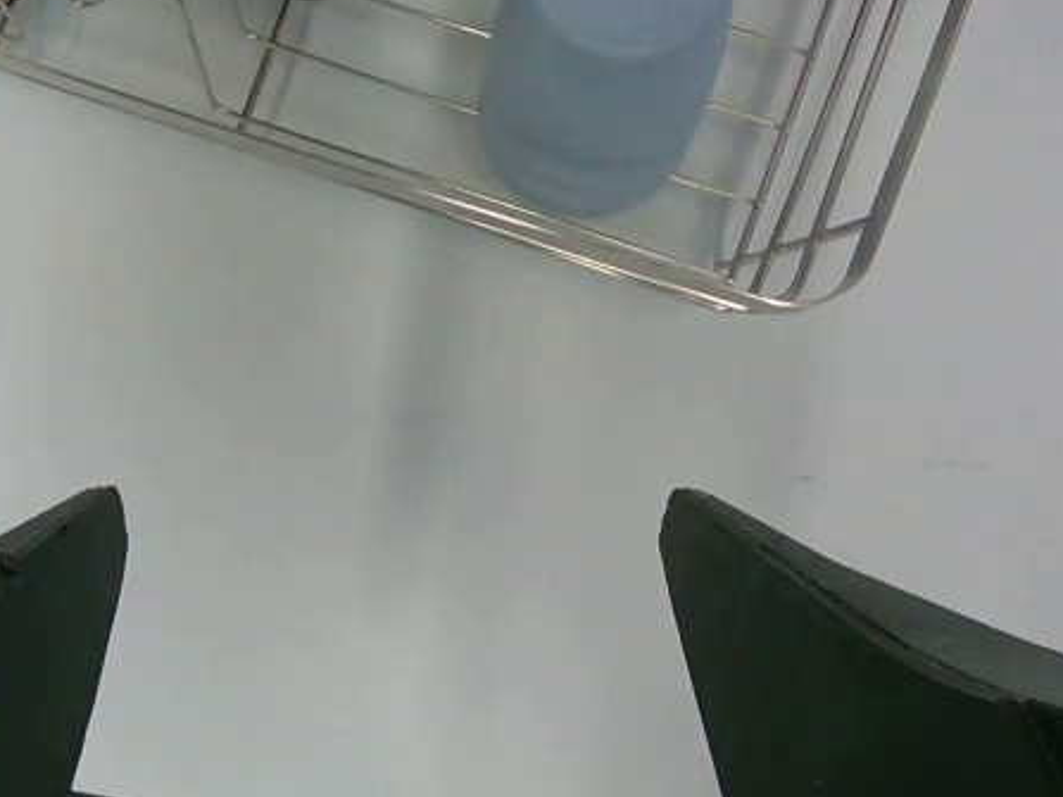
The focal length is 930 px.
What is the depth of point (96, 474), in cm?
37.9
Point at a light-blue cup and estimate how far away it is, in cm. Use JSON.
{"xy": [605, 44], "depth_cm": 23.5}
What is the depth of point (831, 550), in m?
0.35
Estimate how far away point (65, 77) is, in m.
0.38
